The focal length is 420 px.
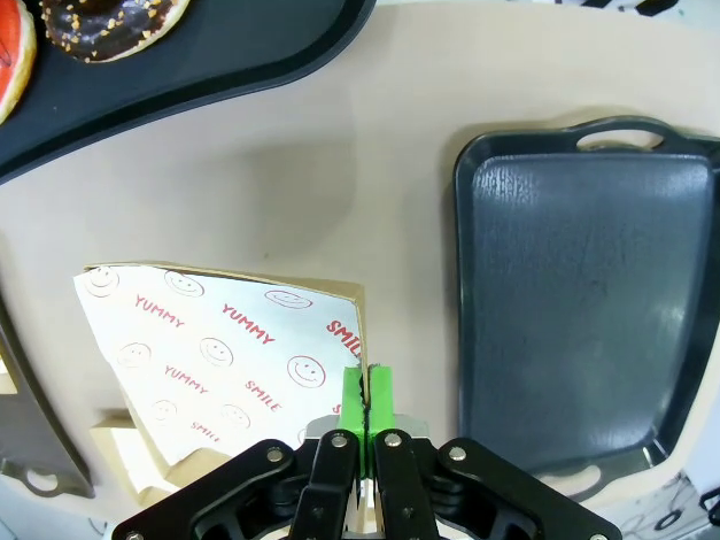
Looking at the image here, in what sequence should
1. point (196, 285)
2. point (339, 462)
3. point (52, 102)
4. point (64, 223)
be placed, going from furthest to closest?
point (64, 223) → point (52, 102) → point (196, 285) → point (339, 462)

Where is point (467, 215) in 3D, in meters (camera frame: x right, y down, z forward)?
(0.079, -0.040, 0.297)

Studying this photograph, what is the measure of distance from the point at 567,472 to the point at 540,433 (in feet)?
0.299

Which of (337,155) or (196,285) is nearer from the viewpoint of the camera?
(196,285)

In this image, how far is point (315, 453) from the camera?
99mm

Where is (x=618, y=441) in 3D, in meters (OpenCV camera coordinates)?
(0.304, 0.200, 0.395)

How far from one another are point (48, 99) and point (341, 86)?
0.853 ft

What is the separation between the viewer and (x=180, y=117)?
28.2 cm

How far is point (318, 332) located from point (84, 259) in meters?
0.307

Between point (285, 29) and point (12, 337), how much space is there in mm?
442

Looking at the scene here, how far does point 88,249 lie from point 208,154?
0.501ft

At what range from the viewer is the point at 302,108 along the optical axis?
0.278m

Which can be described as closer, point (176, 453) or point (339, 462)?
point (339, 462)

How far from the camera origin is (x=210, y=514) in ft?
0.249

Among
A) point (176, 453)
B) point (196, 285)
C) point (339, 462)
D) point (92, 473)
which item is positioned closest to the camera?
point (339, 462)

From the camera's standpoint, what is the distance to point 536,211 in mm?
302

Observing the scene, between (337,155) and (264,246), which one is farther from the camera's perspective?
(264,246)

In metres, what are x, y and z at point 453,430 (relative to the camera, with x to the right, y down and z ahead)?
(0.092, 0.158, 0.383)

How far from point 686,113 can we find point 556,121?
135 millimetres

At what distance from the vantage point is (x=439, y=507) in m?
0.093

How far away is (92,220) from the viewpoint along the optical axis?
314 mm

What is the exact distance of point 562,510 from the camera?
0.071 m

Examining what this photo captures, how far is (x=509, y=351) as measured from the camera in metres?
0.347
